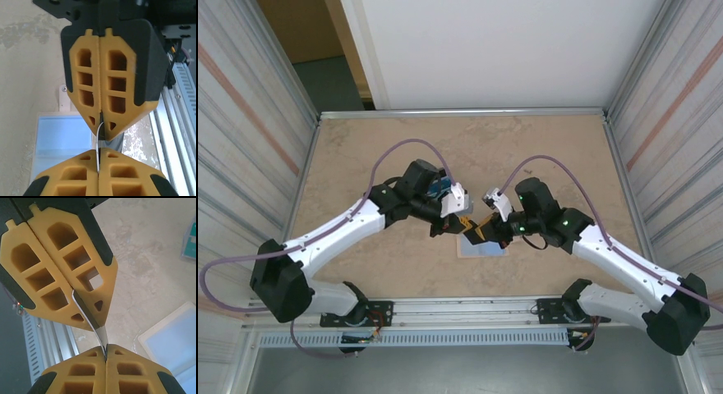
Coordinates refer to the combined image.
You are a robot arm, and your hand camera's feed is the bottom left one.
> Hey, which is nearer the camera, pixel x=164, y=262 or the thin credit card at x=102, y=335?
the thin credit card at x=102, y=335
> Which has the lower depth value, pixel x=98, y=307 or pixel x=8, y=341?
pixel x=98, y=307
> For this image, determine the depth of pixel x=189, y=307.
about 0.249 m
